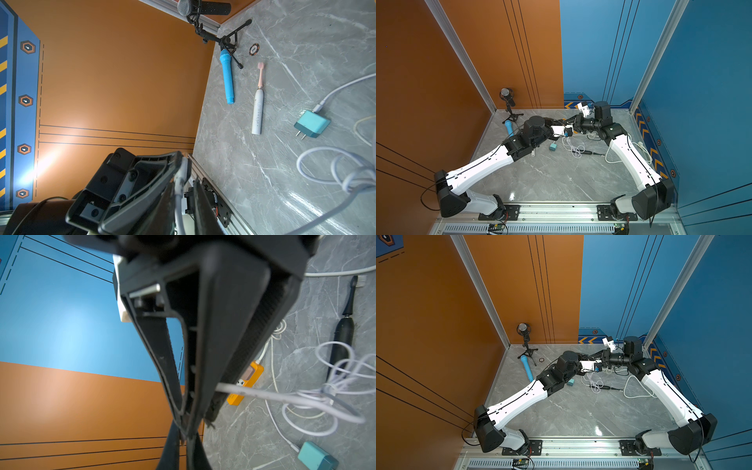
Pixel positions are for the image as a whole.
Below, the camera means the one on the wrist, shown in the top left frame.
> Is 57 centimetres more than the distance from the fingertips to the white toothbrush at pixel (257, 114)?
yes
